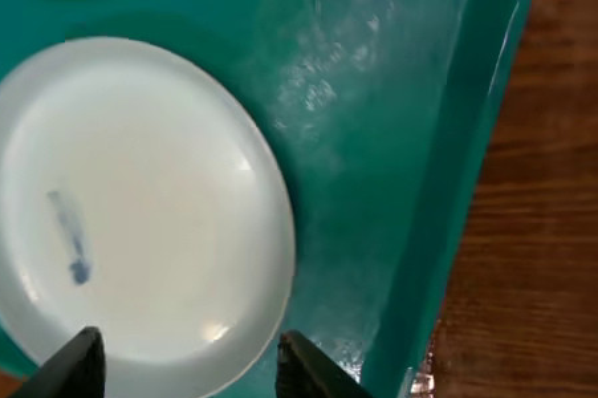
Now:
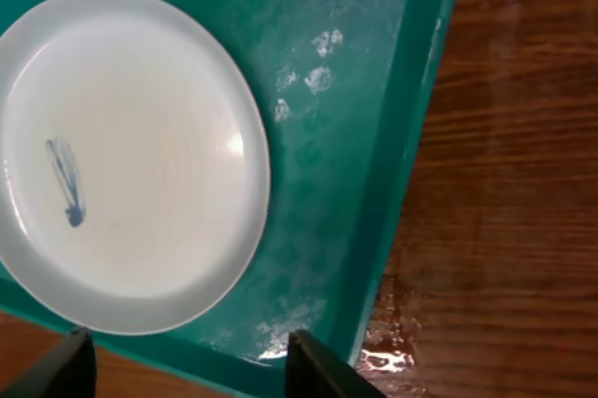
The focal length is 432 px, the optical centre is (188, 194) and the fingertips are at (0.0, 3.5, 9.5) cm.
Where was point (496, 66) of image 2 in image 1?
[556, 137]
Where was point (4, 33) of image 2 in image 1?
[0, 78]
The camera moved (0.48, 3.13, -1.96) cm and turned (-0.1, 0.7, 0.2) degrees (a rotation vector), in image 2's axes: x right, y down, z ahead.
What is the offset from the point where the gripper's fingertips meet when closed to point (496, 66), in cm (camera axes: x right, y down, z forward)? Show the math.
In image 1: (556, 137)
Lens distortion: small
Corrected for the turn = (556, 137) rotated by (0.1, -0.7, -0.2) degrees = (547, 136)
Parallax in y = 136 - 66 = 70 px
Pixels from centre = 136 - 194 = -58 px
Depth = (focal length * move down - pixels from centre * move ahead) / parallax = (432 * 3.13 - (-58) * (-1.96)) / 70 = (1352.16 - 113.68) / 70 = 1238.48 / 70 = 17.7 cm
Right of the camera ~ 12.8 cm
Down from the camera ~ -5.3 cm
From the fingertips = (right, down, depth) - fingertips = (12.8, -5.3, 17.7) - (0.0, 3.5, 9.5) = (12.8, -8.8, 8.2) cm
Between the fingers? no
